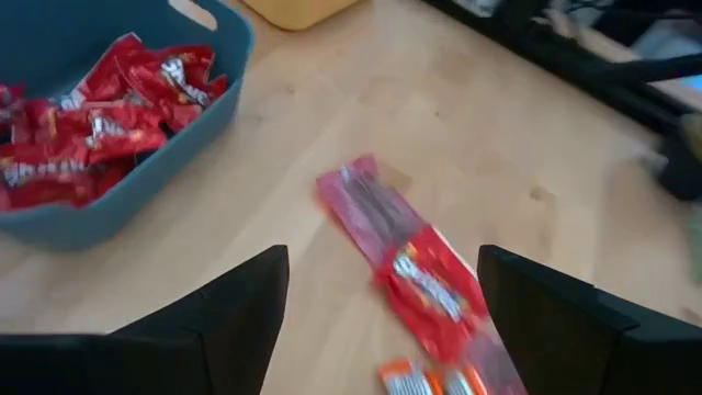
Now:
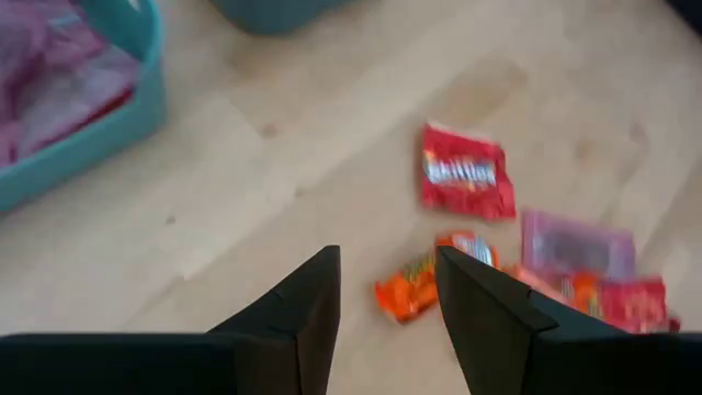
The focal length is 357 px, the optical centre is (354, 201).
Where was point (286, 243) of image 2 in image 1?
out of view
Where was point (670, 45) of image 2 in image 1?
[532, 95]
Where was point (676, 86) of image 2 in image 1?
[552, 132]
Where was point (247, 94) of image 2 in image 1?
hidden
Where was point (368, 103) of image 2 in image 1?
hidden
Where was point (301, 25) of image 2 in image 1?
[131, 221]
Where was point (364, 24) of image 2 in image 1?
[211, 190]
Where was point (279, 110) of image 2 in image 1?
hidden
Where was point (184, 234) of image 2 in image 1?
out of view
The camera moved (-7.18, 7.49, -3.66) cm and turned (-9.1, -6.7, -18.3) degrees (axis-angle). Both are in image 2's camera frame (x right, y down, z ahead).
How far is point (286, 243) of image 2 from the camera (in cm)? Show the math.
Same point in image 1: out of view, so can't triangulate
Estimated depth ≈ 24.3 cm
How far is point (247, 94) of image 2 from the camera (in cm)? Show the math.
Same point in image 1: hidden, so can't triangulate
Estimated depth ≈ 26.4 cm
